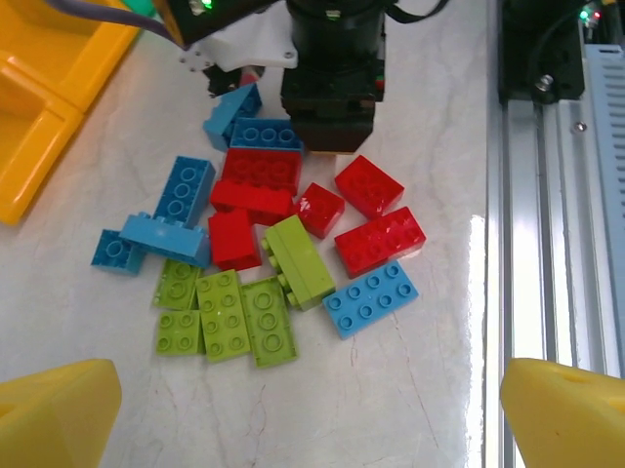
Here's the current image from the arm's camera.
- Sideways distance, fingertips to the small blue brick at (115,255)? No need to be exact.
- Left: 0.15 metres
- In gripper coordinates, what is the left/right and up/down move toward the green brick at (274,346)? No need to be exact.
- Left: 0.02 metres, then down: 0.12 metres
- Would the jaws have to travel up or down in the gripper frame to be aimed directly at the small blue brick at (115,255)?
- Down
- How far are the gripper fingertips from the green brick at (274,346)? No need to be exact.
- 0.20 metres
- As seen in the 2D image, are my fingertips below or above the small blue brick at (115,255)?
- Below
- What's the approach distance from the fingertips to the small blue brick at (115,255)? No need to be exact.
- 0.20 metres
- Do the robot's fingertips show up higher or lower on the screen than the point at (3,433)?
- Higher
